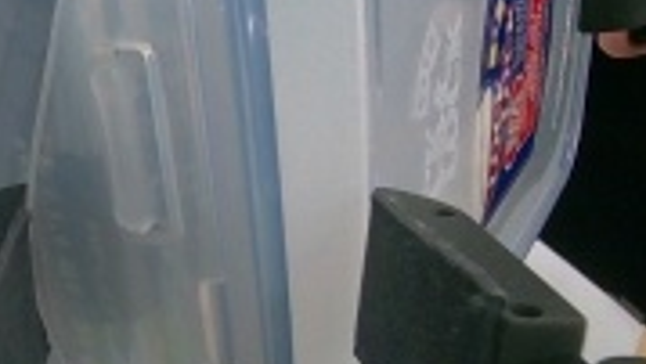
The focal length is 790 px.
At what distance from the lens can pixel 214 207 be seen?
0.102 metres

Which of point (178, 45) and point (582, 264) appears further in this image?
point (582, 264)

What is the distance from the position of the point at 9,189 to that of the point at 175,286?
2.9 centimetres

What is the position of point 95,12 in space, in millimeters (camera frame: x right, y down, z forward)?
(-29, -22, 98)

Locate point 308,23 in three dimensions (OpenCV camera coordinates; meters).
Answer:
(-0.003, -0.022, 0.113)

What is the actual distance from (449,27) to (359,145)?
5.5cm

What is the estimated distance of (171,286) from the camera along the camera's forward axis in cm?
10.9

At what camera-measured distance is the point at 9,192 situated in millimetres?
110

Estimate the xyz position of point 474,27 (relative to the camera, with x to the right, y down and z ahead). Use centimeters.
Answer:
(3.4, -3.6, 20.2)

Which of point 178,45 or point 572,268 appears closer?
point 178,45

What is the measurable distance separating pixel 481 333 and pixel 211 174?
38mm

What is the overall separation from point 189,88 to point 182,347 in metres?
0.040

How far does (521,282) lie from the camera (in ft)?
0.305

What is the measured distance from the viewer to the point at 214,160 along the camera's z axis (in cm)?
10.0

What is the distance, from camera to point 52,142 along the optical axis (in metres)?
0.110

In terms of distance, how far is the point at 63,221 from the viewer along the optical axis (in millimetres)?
116

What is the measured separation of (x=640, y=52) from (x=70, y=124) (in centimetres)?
24.4

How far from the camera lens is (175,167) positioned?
0.101 meters

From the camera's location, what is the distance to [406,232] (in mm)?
106
